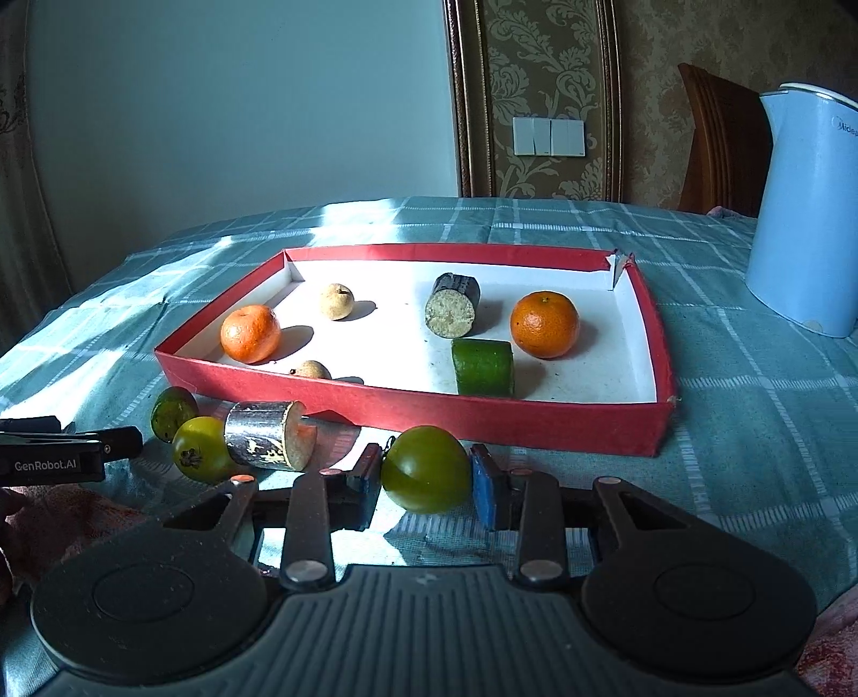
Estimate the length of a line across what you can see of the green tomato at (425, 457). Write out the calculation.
Real span: about 2.9 cm
Opposite edges: (424, 426), (427, 513)
Span in pixels = sqrt((427 - 424)^2 + (513 - 426)^2) = 87 px
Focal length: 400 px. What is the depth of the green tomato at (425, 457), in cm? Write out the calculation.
Distance from the camera = focal length * real span / span in pixels = 400 * 2.9 / 87 = 13.3 cm
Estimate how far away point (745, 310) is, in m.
0.276
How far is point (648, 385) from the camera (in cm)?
19.7
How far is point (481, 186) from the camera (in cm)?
82.7
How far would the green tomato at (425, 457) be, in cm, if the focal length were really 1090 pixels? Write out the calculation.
Distance from the camera = focal length * real span / span in pixels = 1090 * 2.9 / 87 = 36.3 cm
